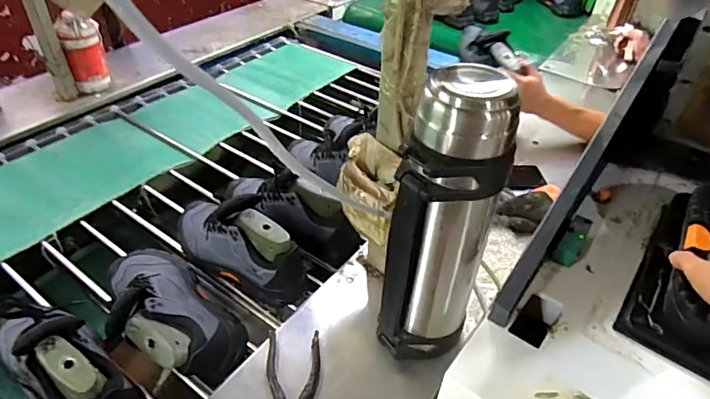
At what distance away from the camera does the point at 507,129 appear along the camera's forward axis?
47.6 cm

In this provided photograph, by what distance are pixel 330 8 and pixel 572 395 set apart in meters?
1.826

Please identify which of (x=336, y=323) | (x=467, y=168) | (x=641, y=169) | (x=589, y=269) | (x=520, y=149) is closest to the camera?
(x=467, y=168)

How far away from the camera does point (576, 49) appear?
187.8cm

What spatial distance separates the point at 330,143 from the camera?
0.996 metres

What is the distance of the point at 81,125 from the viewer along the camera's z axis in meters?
1.251

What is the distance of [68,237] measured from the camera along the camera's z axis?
1.379 m

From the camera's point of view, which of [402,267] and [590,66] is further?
[590,66]

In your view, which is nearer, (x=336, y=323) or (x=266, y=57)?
(x=336, y=323)

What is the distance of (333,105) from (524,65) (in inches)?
21.74

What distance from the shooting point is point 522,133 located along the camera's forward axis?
3.905ft

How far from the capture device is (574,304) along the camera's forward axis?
23.19 inches

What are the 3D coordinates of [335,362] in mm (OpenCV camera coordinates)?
(-28, 232, 676)

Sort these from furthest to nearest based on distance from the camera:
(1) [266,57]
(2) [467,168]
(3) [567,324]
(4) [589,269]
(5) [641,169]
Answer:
(1) [266,57], (5) [641,169], (4) [589,269], (3) [567,324], (2) [467,168]

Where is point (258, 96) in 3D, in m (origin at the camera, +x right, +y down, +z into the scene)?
(-0.283, -0.302, 1.393)

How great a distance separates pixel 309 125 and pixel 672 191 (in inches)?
36.45

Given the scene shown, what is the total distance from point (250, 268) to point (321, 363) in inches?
7.69

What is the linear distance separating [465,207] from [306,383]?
0.322 metres

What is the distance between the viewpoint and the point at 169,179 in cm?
113.4

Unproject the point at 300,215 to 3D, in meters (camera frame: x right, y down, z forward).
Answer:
(-0.096, 0.028, 0.841)

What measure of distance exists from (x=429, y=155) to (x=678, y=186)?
21.85 inches

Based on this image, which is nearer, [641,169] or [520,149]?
[641,169]

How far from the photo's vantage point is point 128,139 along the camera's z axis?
1184mm
